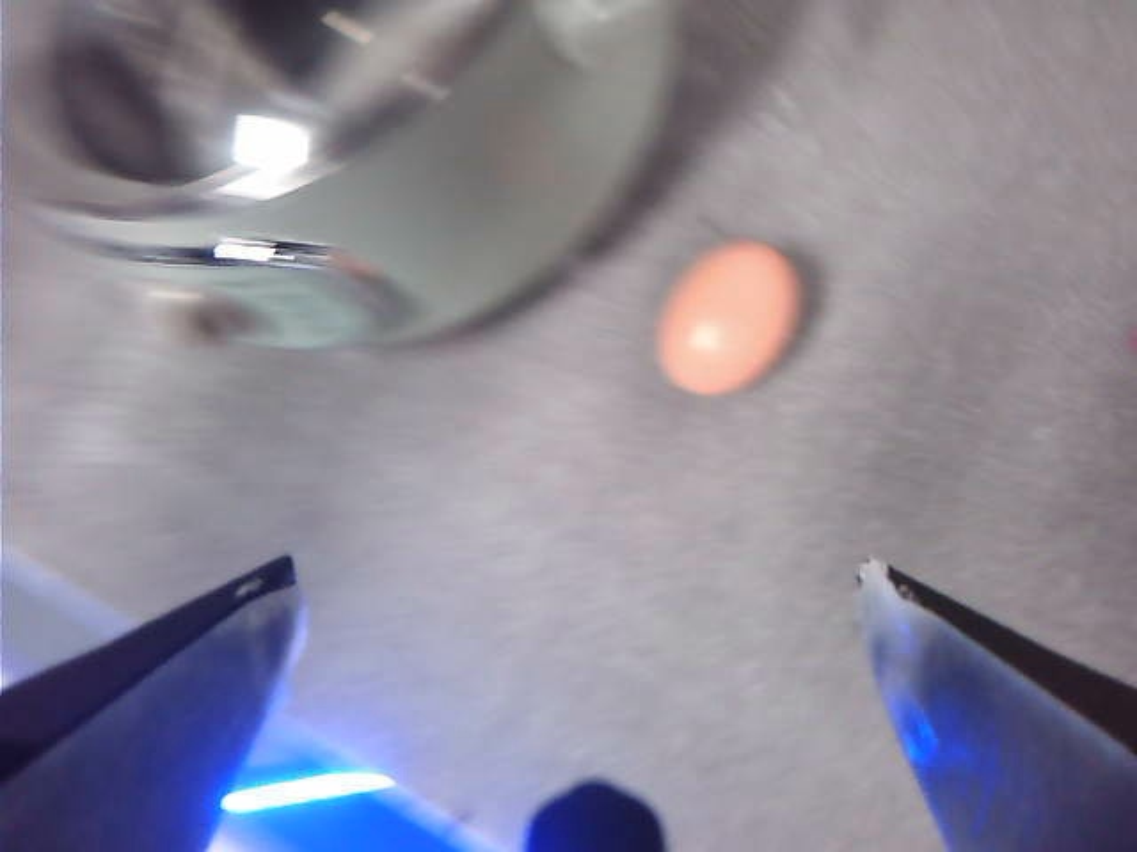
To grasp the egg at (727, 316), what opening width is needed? roughly 6.0 centimeters
